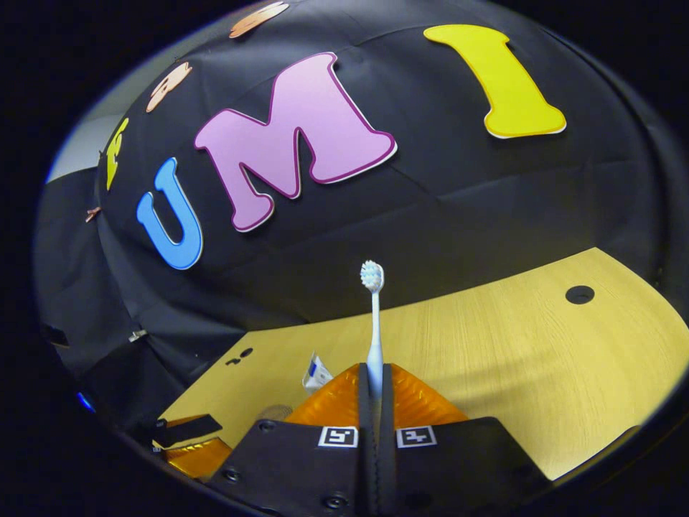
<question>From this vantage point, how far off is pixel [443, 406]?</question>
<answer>approximately 0.08 m</answer>
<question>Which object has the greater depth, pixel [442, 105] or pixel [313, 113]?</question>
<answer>pixel [313, 113]</answer>
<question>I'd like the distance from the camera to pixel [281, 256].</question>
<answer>approximately 0.46 m</answer>
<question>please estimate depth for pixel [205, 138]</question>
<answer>approximately 0.36 m</answer>
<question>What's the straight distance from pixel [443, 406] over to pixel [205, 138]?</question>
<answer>approximately 0.58 m</answer>
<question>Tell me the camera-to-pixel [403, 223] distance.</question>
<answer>approximately 0.37 m</answer>
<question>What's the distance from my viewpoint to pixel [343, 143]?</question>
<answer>approximately 0.32 m</answer>
